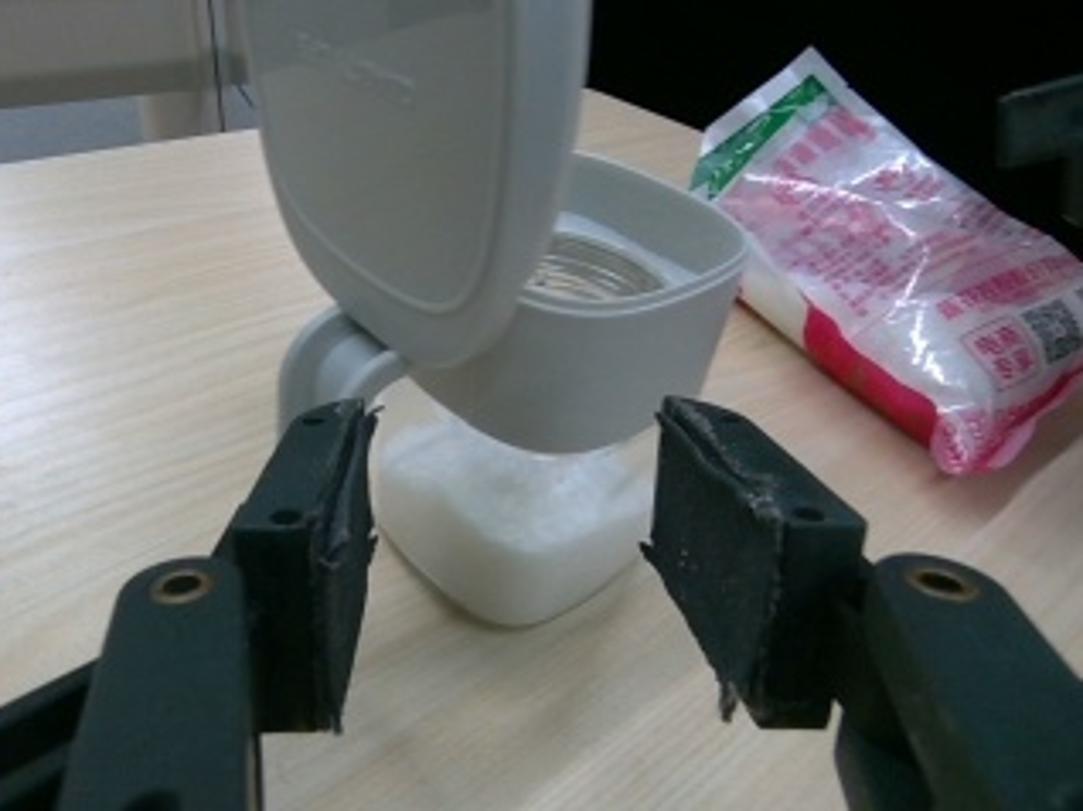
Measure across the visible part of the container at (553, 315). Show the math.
Real span ≈ 8.7 cm
Opposite edges: (322, 316), (735, 277)
Span in the image = √((735 − 322)² + (316 − 277)²) = 415 px
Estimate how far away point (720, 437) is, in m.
0.092
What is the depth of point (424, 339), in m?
0.132
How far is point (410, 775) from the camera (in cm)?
17.0
